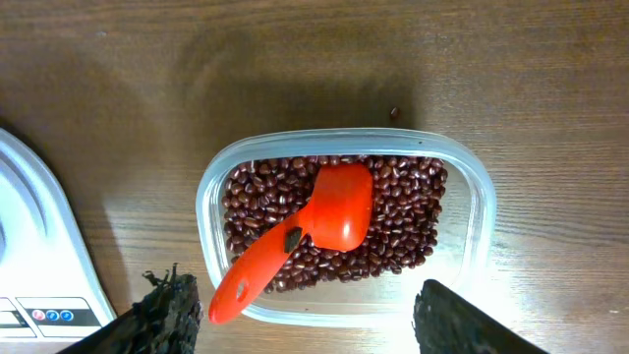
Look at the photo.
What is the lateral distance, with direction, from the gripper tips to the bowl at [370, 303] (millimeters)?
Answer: 37 mm to the right.
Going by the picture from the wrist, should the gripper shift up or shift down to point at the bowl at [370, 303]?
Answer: Down.
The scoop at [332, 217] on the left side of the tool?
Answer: No.
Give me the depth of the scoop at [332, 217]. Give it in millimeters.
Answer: 178 mm.
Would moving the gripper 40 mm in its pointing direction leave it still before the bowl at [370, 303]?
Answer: Yes.
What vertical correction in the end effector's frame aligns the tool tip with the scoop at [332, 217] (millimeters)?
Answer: 24 mm down.
